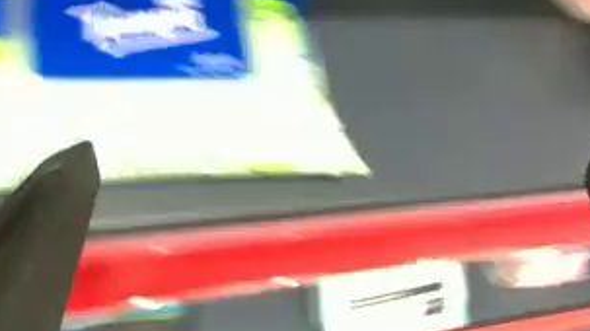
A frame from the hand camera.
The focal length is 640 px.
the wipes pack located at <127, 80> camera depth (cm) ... 27
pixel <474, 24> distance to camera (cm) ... 44
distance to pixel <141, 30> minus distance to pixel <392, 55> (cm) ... -12
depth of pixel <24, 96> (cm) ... 26
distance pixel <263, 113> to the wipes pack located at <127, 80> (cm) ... 6
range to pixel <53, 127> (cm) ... 27
